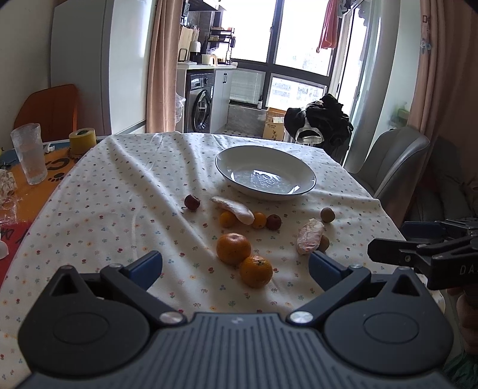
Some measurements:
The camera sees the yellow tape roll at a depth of 19 inches.
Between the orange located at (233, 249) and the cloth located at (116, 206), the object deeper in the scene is the cloth.
